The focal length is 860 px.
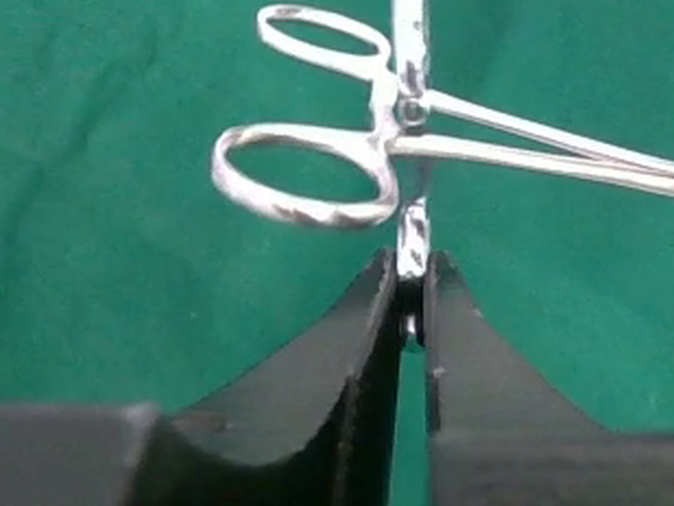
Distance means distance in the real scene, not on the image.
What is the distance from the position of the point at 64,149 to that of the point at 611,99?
8.29 inches

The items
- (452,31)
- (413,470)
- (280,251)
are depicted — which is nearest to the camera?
(413,470)

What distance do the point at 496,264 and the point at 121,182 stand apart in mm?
131

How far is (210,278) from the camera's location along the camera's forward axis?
11.05 inches

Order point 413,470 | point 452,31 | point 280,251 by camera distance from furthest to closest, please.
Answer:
point 452,31, point 280,251, point 413,470

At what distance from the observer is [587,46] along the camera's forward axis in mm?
347

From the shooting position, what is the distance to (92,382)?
263 millimetres

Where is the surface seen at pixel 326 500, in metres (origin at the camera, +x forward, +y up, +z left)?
(0.058, -0.016, 0.001)

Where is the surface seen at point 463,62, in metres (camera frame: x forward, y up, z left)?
(0.329, 0.075, -0.050)

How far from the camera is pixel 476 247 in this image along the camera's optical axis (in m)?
0.305

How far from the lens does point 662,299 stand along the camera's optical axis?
31.5 centimetres

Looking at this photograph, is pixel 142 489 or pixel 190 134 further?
pixel 190 134

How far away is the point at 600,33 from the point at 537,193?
0.087 meters

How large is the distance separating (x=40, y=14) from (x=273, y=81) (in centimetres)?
8.1

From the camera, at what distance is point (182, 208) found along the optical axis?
28.6 centimetres

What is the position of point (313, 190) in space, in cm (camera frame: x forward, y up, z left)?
(29.8, 2.2, 0.8)

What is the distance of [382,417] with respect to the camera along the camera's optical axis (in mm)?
87

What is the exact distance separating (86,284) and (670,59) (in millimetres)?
255

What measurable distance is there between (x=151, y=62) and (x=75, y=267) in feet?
0.250

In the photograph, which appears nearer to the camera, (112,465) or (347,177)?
(112,465)

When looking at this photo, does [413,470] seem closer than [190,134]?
Yes

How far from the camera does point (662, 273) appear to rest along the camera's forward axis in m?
0.319

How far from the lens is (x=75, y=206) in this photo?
0.278 metres
